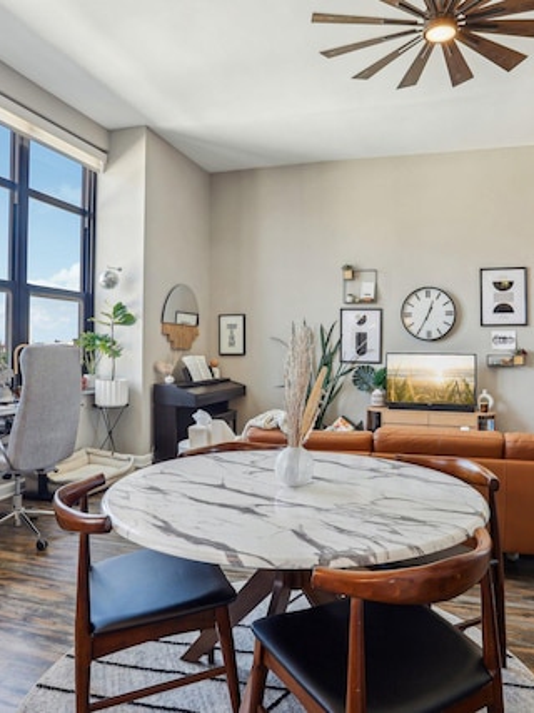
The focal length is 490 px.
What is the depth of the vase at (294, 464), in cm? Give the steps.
Edge pixels: (294, 446), (294, 487)
Actual size ≈ 12.9 cm
Apparent size = 487 − 446 = 41 px
Distance from the camera = focal length × actual size ÷ apparent size = 490 × 12.9 ÷ 41 = 154.2 cm
